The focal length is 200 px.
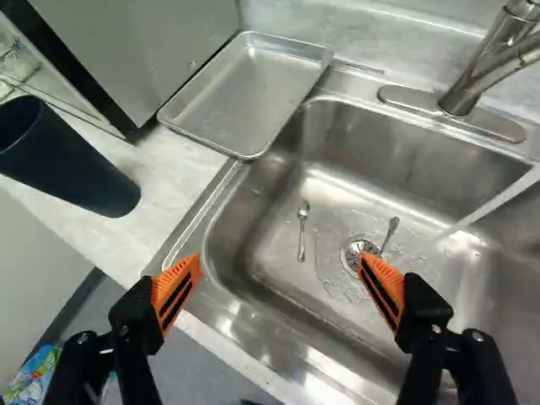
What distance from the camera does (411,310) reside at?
0.368ft

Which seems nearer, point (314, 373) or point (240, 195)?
point (314, 373)

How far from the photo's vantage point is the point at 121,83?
307 mm

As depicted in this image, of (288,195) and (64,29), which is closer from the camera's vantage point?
(64,29)

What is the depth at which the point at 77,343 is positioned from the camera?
0.096m

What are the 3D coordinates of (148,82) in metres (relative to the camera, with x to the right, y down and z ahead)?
(-0.223, -0.224, 0.341)

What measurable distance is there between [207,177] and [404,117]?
377mm

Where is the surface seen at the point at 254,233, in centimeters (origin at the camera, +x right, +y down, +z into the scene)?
(-5.7, 5.0, 48.4)

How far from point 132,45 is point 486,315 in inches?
31.27

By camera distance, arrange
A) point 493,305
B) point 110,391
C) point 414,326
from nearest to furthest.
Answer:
point 414,326 < point 493,305 < point 110,391

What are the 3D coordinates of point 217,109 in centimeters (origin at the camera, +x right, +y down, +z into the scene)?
(-12.3, -20.8, 40.5)

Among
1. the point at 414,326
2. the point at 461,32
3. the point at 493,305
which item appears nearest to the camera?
the point at 414,326

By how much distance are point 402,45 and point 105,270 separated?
0.657 metres

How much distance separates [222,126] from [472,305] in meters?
0.629

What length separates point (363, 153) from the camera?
0.465 metres

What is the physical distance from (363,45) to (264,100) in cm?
23.5

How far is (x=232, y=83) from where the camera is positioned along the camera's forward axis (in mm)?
434

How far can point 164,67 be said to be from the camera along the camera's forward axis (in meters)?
0.356

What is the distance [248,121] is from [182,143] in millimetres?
133

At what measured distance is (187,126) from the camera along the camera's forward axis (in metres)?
0.387

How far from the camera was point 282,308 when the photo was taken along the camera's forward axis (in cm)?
40.2

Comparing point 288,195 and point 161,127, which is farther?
point 288,195

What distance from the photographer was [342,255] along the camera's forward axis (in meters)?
0.501
